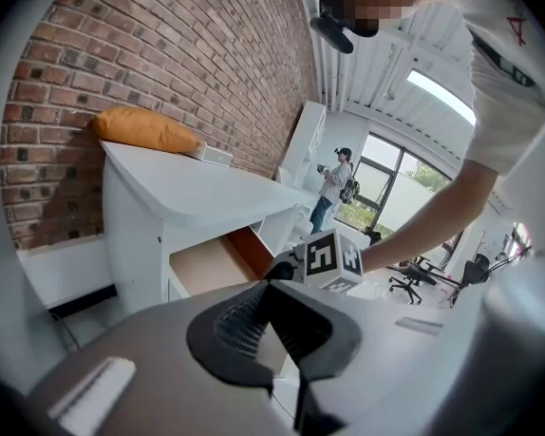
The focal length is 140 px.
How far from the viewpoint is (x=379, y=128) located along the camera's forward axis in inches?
95.43

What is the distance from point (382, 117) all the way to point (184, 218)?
12.560 ft

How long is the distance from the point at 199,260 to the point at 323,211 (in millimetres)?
2182

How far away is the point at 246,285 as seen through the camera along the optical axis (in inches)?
3.94

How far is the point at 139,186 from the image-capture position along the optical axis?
0.355 ft

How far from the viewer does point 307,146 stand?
5.635 feet

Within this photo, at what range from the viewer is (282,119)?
1.400m

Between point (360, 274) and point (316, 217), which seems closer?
point (360, 274)

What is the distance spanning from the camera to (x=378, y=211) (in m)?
2.996

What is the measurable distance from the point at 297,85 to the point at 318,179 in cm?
192.1

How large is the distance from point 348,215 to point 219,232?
3.516 metres

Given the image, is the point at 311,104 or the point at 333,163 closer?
the point at 311,104

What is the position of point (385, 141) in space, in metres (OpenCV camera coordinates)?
(2.630, -1.770, 2.615)

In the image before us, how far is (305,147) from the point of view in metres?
1.725

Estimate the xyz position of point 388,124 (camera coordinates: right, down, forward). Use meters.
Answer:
(2.465, -1.940, 2.224)

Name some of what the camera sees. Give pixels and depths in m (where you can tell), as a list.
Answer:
- drawer (210, 265): 0.368 m
- brick wall (188, 56)
- orange cushion (143, 128)

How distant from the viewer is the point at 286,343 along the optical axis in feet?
0.270

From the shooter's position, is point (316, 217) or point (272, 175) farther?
point (316, 217)
